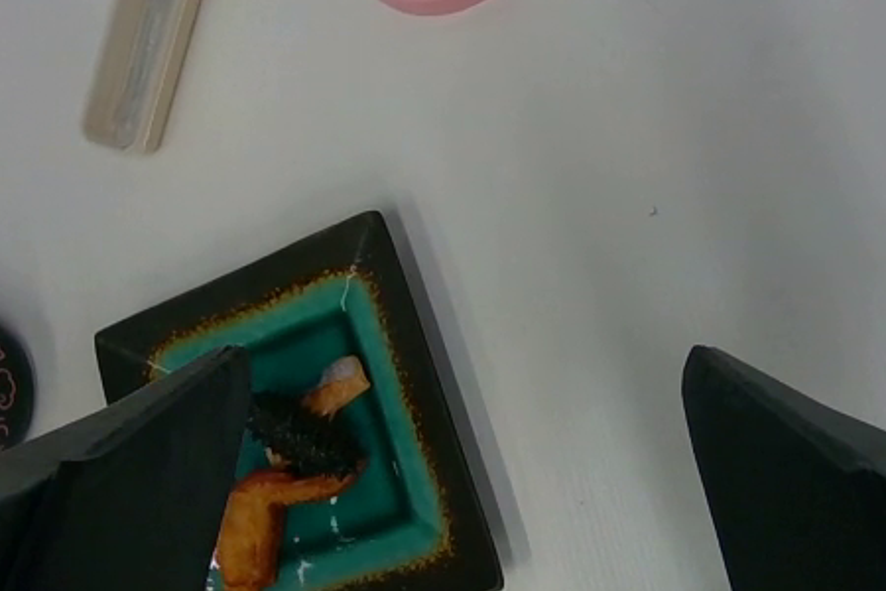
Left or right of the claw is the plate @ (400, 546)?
Hmm, left.
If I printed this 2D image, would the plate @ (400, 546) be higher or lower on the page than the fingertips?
In the 2D image, the plate @ (400, 546) appears lower than the fingertips.
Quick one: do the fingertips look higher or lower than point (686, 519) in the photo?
In the photo, the fingertips appear higher than point (686, 519).
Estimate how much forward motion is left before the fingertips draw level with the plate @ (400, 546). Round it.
Around 0.07 m forward.
